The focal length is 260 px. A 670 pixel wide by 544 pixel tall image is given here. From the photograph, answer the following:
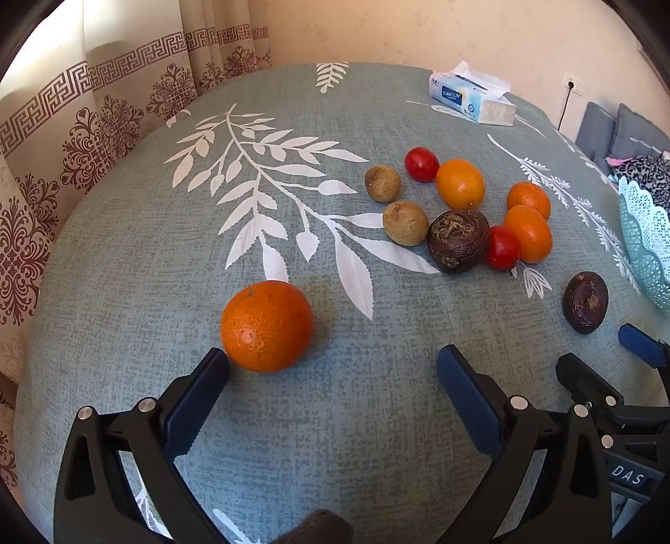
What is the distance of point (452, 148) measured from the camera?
225 mm

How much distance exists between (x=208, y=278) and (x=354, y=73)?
0.451 metres

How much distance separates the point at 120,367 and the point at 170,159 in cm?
21.9

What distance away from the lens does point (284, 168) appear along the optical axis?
0.202 metres

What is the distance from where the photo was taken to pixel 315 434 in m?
0.091

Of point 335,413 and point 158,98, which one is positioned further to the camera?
point 158,98

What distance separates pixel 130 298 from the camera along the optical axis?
0.415 feet

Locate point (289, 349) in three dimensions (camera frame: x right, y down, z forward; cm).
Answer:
(-1.5, 2.6, 9.0)

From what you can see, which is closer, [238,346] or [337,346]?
[238,346]

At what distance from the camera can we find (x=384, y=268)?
0.141 m

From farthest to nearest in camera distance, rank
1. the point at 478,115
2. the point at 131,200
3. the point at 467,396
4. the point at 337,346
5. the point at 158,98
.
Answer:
the point at 158,98
the point at 478,115
the point at 131,200
the point at 337,346
the point at 467,396

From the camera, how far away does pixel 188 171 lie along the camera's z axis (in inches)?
8.03

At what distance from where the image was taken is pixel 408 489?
0.075 metres

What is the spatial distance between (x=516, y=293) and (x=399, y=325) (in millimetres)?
82

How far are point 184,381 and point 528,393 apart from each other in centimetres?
15.5

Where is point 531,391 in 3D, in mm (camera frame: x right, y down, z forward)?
(102, 58, 92)

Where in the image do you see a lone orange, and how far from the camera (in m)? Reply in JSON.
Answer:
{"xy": [267, 327], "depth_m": 0.087}

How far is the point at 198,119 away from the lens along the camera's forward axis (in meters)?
0.285
